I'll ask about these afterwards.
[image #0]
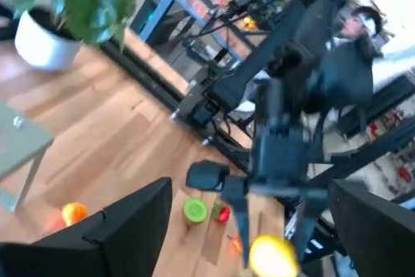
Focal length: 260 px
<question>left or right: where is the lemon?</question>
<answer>right</answer>
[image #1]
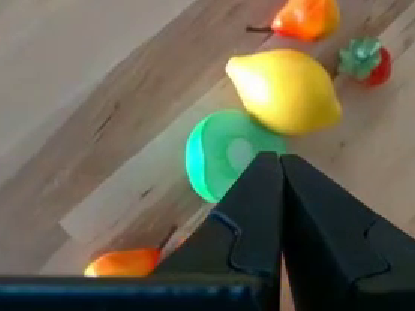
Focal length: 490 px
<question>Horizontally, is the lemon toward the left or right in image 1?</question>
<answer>right</answer>
